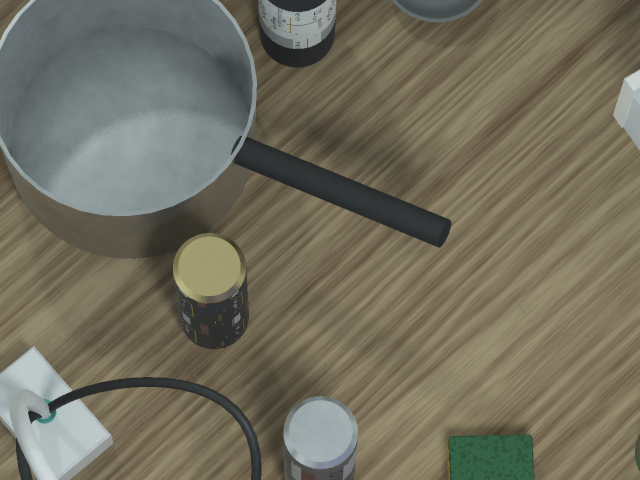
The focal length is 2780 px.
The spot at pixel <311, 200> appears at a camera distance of 7.1 feet.
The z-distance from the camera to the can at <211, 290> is 6.5 feet.
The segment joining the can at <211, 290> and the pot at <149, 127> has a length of 0.7 feet.
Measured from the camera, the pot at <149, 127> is 7.1 feet away.
